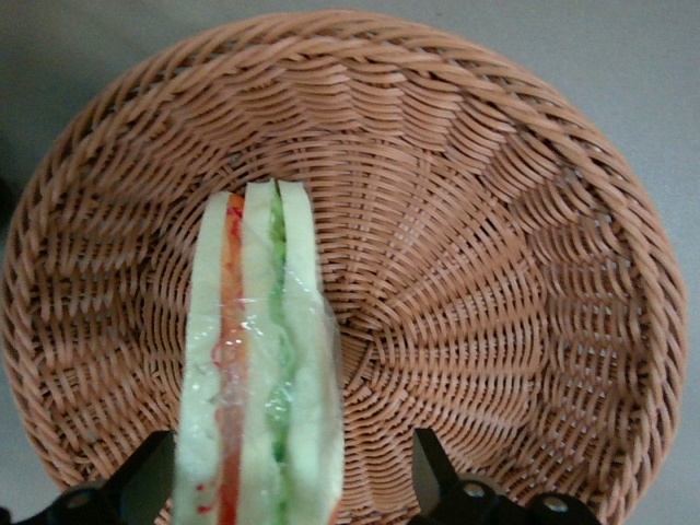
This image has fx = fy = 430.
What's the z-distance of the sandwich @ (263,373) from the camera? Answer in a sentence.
I'd estimate 135 millimetres.
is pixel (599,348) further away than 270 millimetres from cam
No.
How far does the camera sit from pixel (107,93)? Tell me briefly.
Approximately 164 millimetres.
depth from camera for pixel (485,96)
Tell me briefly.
Depth: 161 millimetres.
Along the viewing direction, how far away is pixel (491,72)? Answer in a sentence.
Its depth is about 157 millimetres.
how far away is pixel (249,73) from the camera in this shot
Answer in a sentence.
The depth is 165 millimetres.
